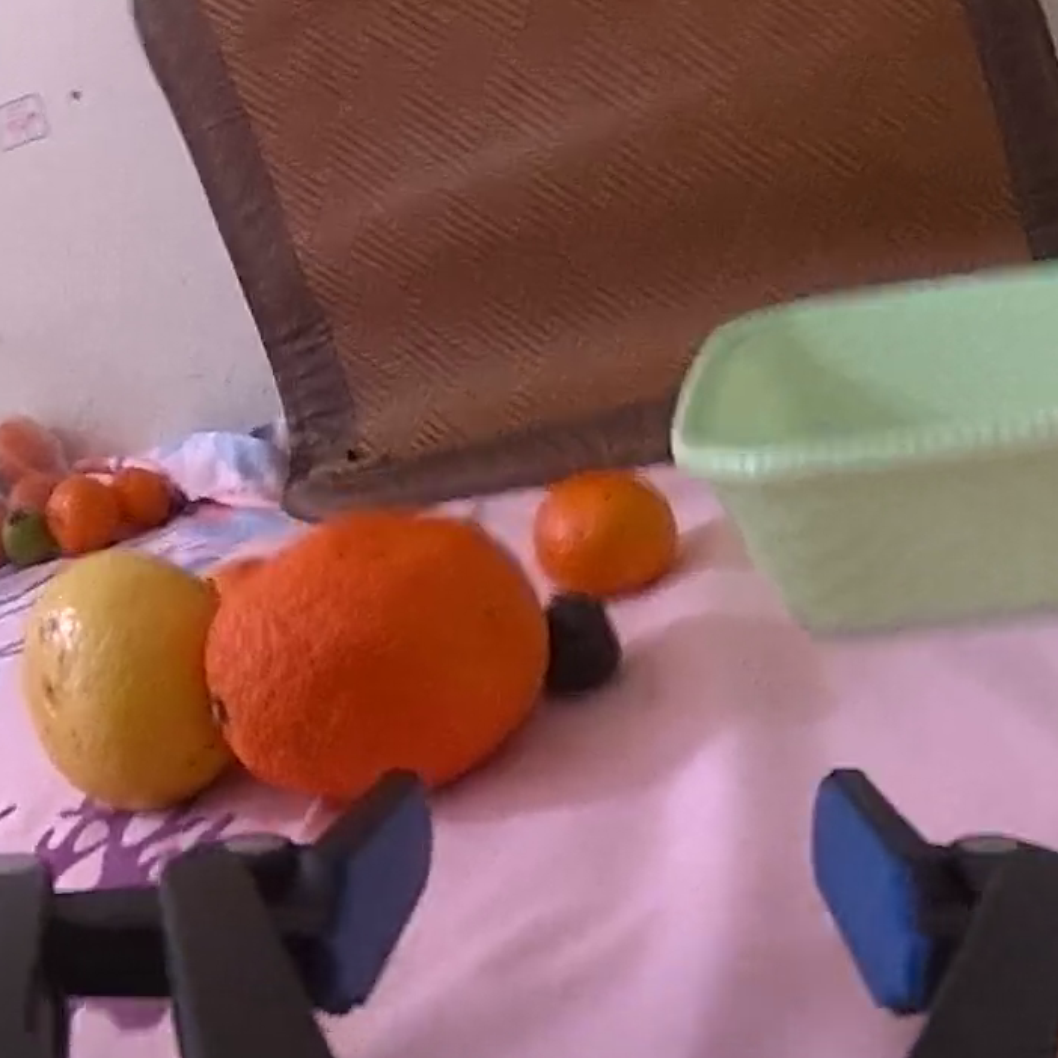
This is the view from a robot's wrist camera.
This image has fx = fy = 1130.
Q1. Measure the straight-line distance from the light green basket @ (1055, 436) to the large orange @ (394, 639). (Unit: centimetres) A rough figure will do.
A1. 14

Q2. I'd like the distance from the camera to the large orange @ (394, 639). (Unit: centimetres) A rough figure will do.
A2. 22

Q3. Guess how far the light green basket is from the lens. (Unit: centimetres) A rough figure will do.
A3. 22

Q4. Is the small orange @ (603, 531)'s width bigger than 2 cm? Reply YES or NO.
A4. YES

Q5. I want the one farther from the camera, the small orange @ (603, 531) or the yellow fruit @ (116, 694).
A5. small orange

